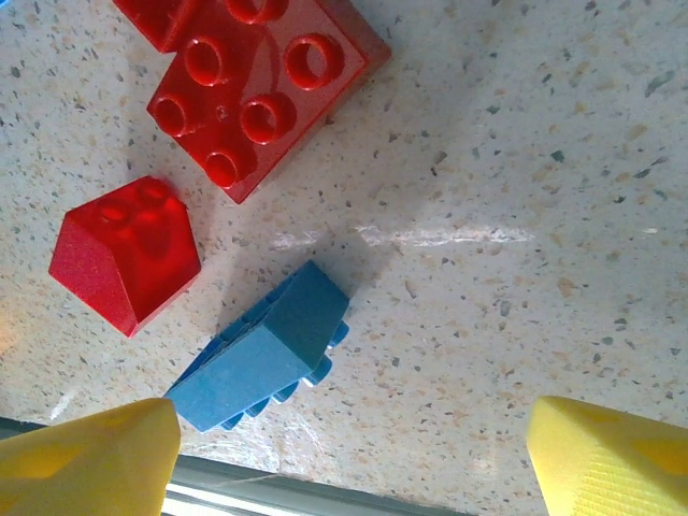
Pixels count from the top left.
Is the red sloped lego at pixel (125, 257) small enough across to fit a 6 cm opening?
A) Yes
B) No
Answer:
A)
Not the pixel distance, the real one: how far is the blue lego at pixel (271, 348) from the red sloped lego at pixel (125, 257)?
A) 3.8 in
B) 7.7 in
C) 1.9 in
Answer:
C)
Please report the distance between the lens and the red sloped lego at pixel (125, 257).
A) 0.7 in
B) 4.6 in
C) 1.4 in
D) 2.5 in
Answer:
B)
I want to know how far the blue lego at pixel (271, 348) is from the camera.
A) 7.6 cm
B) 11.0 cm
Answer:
B)
